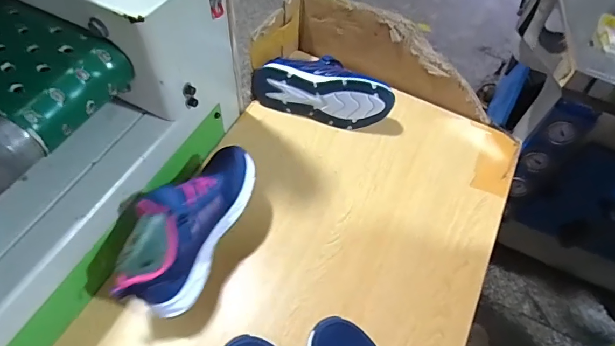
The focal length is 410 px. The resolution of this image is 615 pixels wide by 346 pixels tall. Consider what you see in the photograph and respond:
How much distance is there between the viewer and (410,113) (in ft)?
2.507

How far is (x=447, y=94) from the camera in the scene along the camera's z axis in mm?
768

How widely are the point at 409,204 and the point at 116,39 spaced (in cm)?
47.2

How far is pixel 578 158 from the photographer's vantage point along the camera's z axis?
1076 millimetres

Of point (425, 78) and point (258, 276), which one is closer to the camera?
point (258, 276)

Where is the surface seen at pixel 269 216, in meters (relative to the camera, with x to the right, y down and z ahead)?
(-0.059, 0.067, 0.638)

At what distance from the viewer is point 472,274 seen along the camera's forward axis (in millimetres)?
609

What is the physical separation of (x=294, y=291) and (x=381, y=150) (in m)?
0.289

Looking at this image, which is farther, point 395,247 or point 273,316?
point 395,247

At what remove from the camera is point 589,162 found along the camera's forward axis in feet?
3.500

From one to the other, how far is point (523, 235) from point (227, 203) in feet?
3.546

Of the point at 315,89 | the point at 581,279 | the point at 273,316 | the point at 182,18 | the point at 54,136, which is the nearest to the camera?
the point at 54,136

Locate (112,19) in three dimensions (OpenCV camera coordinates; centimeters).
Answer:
(-21.1, -16.6, 44.6)

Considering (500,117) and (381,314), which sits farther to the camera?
(500,117)

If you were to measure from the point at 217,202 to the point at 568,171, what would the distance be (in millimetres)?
999

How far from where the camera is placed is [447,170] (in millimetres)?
684

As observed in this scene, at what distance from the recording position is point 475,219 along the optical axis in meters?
0.645

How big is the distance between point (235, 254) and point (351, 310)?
184mm

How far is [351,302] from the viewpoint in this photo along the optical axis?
0.568m

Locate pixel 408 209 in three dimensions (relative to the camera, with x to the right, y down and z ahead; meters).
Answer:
(0.160, 0.058, 0.655)

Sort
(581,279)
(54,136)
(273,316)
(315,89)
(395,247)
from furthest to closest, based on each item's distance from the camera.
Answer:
(581,279), (315,89), (395,247), (273,316), (54,136)

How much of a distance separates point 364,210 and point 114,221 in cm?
35.8

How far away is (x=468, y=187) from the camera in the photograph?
669 millimetres
